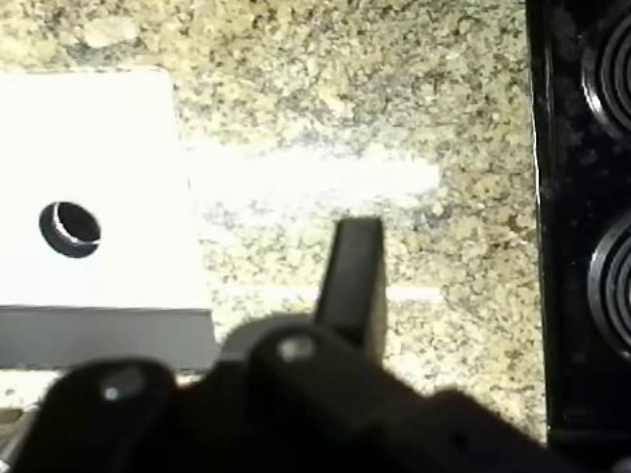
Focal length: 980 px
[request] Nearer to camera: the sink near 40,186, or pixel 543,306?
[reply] Pixel 543,306
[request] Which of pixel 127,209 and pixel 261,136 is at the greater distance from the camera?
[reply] Pixel 127,209
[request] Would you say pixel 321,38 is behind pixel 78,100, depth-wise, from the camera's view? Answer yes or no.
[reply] No
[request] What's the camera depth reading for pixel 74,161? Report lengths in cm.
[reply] Approx. 137.0 cm
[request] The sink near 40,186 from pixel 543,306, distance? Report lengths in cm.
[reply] Approx. 73.2 cm
